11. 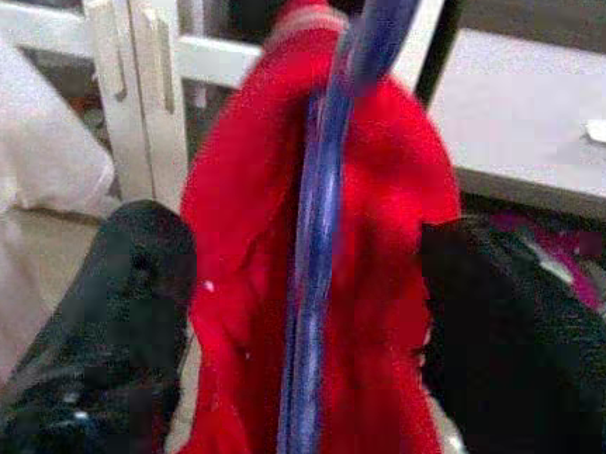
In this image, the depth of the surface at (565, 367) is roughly 6.6 centimeters.
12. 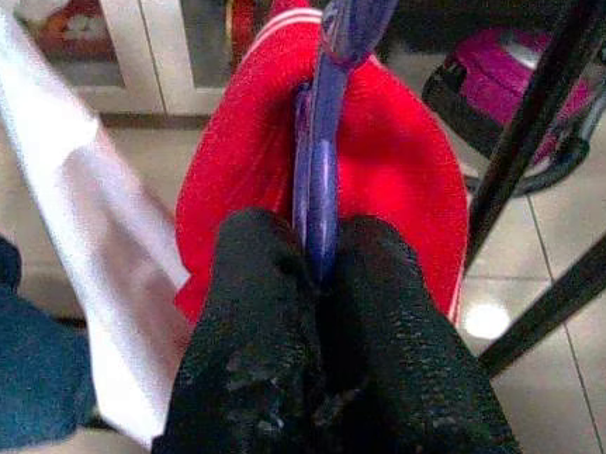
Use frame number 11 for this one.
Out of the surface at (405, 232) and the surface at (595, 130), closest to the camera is the surface at (405, 232).
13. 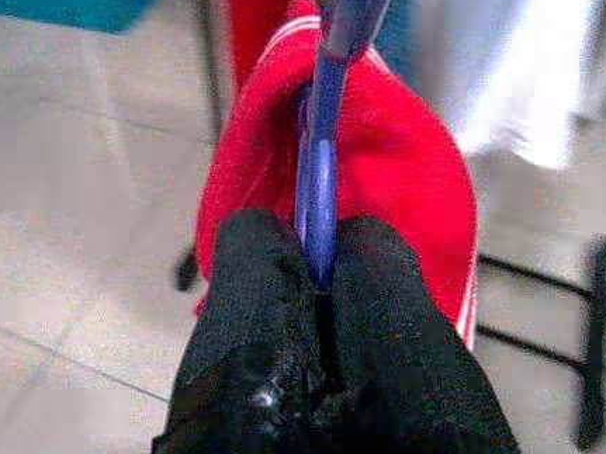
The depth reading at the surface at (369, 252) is 8.2 centimeters.
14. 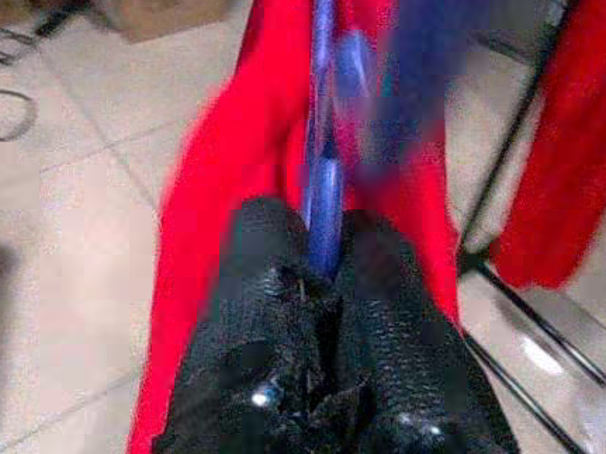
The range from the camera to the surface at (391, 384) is 6.1 centimeters.
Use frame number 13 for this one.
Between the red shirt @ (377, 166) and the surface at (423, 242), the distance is 1.9 centimeters.
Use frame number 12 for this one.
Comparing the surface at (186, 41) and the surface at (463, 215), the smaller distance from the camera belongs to the surface at (463, 215).
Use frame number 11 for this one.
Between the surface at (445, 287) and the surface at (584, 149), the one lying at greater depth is the surface at (584, 149).
